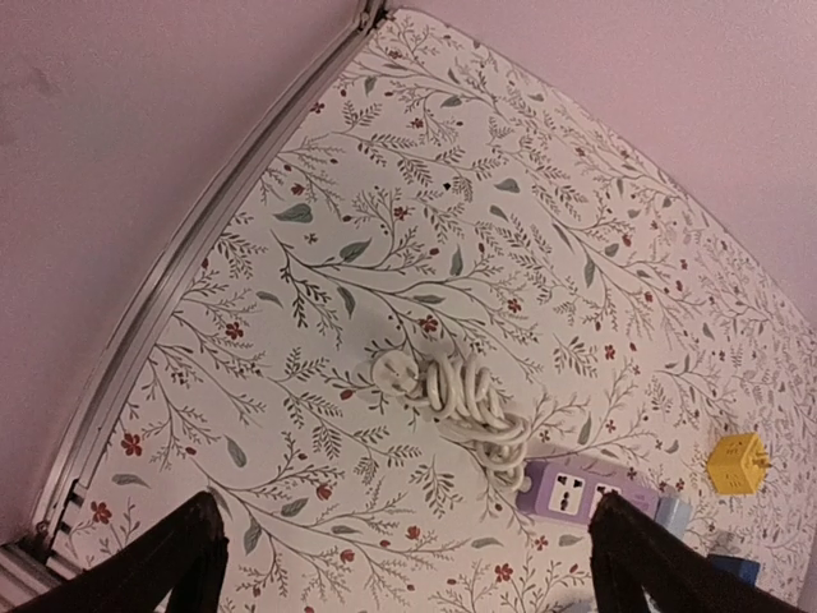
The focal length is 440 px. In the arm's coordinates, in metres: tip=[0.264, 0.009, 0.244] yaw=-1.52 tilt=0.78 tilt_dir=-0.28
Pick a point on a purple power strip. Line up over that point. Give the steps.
Purple power strip: pixel (566, 492)
Where the gripper would land: (308, 454)
Gap right in the image ≈ 0.217 m
Gap up in the image ≈ -0.039 m
Image right, in the arm's axes = (cos(yaw), sin(yaw)) = (cos(-1.52), sin(-1.52)) = (0.051, -0.999)
Image up, in the arm's axes = (-sin(yaw), cos(yaw)) = (0.999, 0.051)
Move = gap right × image right + gap up × image up = 0.217 × (0.051, -0.999) + (-0.039) × (0.999, 0.051) = (-0.028, -0.219) m
Target = tip + move = (0.264, 0.009) + (-0.028, -0.219) = (0.236, -0.210) m
Length of the move = √((-0.028)² + (-0.219)²) = 0.221 m
Lined up before moving (within 0.02 m)? 0.221 ≥ 0.02, so no
